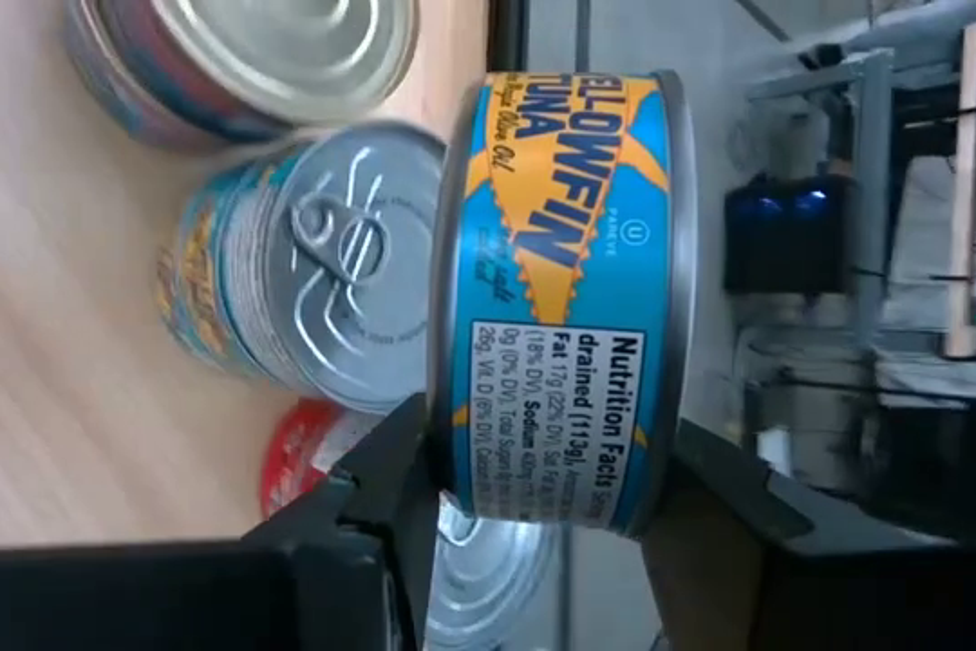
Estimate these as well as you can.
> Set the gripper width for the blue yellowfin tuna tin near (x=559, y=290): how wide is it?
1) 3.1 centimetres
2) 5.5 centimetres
1
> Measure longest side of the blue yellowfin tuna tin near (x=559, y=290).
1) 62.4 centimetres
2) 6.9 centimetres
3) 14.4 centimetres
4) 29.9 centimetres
2
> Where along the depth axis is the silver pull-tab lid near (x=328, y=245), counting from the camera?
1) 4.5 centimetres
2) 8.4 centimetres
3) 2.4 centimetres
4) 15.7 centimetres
4
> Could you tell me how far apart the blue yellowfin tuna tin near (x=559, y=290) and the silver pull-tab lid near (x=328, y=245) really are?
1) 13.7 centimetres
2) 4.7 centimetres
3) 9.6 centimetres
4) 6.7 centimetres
3
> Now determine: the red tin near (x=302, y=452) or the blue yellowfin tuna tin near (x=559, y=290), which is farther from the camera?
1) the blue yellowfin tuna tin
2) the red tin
2
